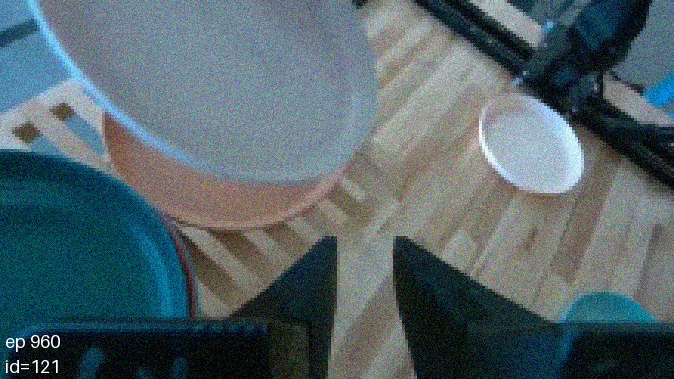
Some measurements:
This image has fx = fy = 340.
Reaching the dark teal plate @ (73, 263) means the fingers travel 16 cm to the left, 4 cm down and 6 cm forward.
